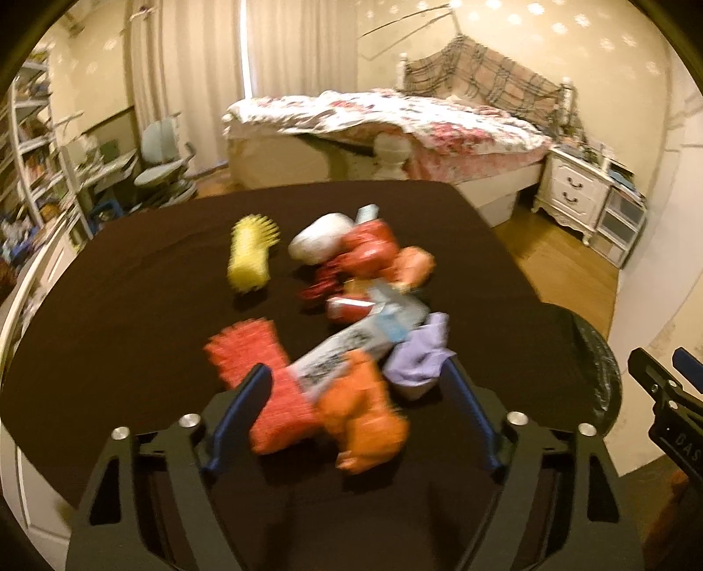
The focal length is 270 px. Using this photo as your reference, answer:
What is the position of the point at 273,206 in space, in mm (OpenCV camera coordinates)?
(-117, -131, 367)

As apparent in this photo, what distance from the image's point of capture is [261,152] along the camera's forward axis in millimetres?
1318

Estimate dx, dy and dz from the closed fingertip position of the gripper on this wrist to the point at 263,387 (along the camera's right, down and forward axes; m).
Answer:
(-0.036, 0.002, -0.030)

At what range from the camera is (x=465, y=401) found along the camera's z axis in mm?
83

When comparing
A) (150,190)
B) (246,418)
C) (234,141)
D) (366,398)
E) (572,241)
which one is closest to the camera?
(246,418)

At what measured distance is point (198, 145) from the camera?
200.4 centimetres

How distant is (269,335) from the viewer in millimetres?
166

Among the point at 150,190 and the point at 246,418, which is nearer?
the point at 246,418

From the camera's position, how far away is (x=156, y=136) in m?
1.479

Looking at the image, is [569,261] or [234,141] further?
[234,141]

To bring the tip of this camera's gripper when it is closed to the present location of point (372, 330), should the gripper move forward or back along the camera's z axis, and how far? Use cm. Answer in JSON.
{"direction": "forward", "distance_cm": 3.7}

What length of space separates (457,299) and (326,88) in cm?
319.7

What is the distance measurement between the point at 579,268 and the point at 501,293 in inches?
61.51

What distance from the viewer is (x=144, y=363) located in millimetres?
180

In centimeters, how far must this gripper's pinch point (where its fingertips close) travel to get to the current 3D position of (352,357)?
2.3

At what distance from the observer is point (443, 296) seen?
0.233 meters

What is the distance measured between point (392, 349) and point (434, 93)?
2839mm

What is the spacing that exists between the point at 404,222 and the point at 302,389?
24.6cm

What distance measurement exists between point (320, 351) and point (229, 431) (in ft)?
0.313

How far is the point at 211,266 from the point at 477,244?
308 mm

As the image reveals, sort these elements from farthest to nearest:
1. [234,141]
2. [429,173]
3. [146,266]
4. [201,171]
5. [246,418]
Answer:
[201,171] > [234,141] > [429,173] > [146,266] > [246,418]

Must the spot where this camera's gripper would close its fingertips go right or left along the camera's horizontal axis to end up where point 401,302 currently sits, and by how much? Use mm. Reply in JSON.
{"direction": "right", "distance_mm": 34}

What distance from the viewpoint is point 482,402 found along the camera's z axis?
0.079 metres

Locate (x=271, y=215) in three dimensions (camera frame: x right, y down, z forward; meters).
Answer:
(-0.113, -0.112, 0.349)

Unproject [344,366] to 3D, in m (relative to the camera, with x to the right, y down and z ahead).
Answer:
(-0.005, 0.041, 0.154)

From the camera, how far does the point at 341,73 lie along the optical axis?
2.338 metres

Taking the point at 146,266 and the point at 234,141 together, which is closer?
the point at 146,266
